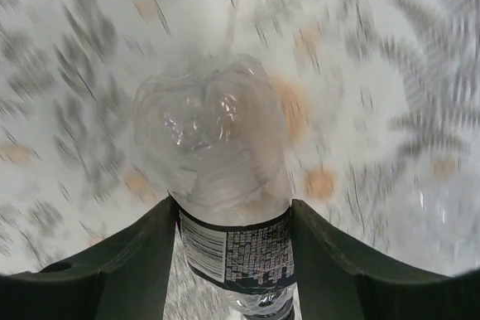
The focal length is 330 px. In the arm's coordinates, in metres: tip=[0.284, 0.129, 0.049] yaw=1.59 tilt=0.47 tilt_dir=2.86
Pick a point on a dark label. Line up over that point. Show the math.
Dark label: pixel (245, 259)
Spot straight below the gripper: (233, 206)
Offset right in the picture ≈ 0.003 m
Offset up in the picture ≈ -0.015 m
Picture right, in the arm's axes = (cos(yaw), sin(yaw)) = (cos(1.59), sin(1.59)) = (-0.019, 1.000)
Picture up, in the arm's axes = (-sin(yaw), cos(yaw)) = (-1.000, -0.019)
Move = offset right × picture right + offset up × picture up = 0.003 × (-0.019, 1.000) + (-0.015) × (-1.000, -0.019) = (0.015, 0.003) m
Goal = tip + move = (0.284, 0.129) + (0.015, 0.003) = (0.299, 0.132) m
Distance to move = √(0.015² + 0.003²) = 0.015 m
Lined up before moving (within 0.02 m)? 0.015 < 0.02, so yes
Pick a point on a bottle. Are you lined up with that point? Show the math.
Bottle: pixel (212, 131)
Spot straight below the gripper: (233, 206)
Offset right in the picture ≈ -0.009 m
Offset up in the picture ≈ 0.038 m
Picture right, in the arm's axes = (cos(yaw), sin(yaw)) = (cos(1.59), sin(1.59)) = (-0.019, 1.000)
Picture up, in the arm's axes = (-sin(yaw), cos(yaw)) = (-1.000, -0.019)
Move = offset right × picture right + offset up × picture up = -0.009 × (-0.019, 1.000) + 0.038 × (-1.000, -0.019) = (-0.038, -0.010) m
Goal = tip + move = (0.284, 0.129) + (-0.038, -0.010) = (0.246, 0.119) m
Distance to move = √((-0.038)² + (-0.010)²) = 0.039 m
Lined up (within 0.02 m)? 0.039 ≥ 0.02, so no
